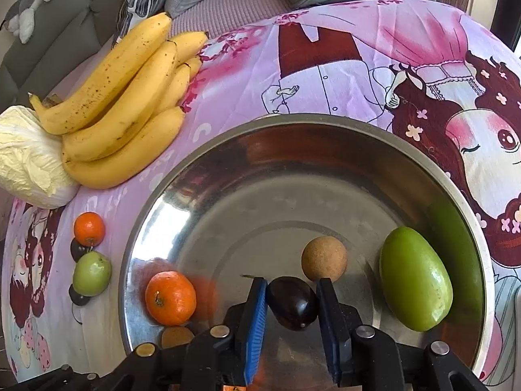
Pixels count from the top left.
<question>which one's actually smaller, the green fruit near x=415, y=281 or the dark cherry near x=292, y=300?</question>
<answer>The dark cherry.</answer>
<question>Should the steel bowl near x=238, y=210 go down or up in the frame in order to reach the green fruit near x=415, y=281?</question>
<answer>Down.</answer>
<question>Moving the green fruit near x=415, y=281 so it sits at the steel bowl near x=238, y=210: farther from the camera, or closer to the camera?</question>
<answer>Farther.</answer>
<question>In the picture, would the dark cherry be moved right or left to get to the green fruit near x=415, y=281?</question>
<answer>Right.</answer>
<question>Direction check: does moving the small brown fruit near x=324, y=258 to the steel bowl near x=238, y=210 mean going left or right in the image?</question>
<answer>Left.</answer>
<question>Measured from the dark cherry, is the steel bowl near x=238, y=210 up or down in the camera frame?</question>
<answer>Up.</answer>
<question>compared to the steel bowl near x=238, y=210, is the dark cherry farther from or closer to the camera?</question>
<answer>Closer.</answer>
